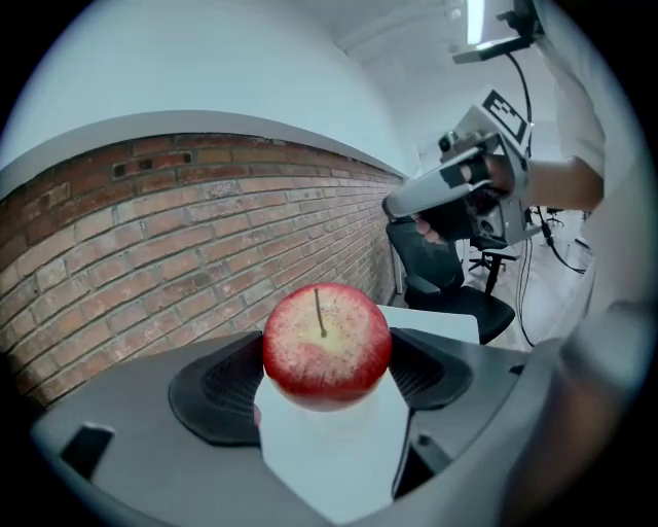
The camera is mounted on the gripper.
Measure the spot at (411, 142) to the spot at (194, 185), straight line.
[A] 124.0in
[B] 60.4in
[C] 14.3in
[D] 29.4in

[A] 124.0in

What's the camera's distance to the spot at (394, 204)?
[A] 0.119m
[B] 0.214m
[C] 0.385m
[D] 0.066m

[A] 0.119m

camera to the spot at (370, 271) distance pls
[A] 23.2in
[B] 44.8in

[B] 44.8in

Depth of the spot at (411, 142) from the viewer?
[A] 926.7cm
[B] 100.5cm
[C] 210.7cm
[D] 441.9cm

[C] 210.7cm

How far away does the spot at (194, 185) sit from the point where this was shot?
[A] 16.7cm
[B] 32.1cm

[B] 32.1cm

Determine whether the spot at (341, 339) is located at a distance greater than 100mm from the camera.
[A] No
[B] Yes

[A] No

